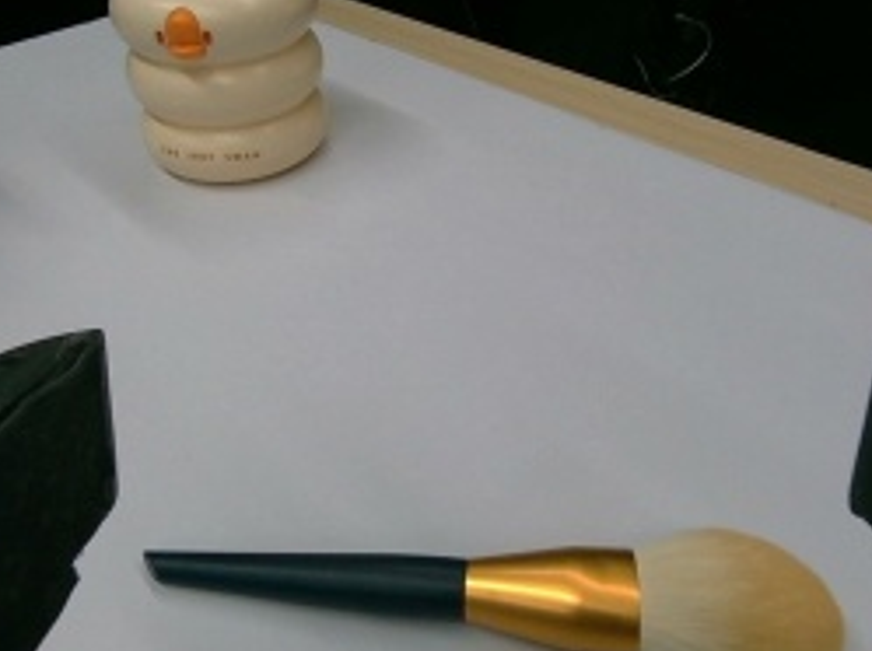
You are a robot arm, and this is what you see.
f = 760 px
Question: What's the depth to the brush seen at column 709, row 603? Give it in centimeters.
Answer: 18.9 centimeters

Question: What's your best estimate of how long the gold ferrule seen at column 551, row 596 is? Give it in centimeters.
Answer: 4.5 centimeters

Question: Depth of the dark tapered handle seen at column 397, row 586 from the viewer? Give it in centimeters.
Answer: 21.1 centimeters

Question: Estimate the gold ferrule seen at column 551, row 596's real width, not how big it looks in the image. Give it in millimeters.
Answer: 24 millimeters

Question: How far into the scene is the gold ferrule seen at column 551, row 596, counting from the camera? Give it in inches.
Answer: 8.0 inches

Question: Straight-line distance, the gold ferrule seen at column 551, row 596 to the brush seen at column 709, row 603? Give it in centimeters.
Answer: 3.9 centimeters

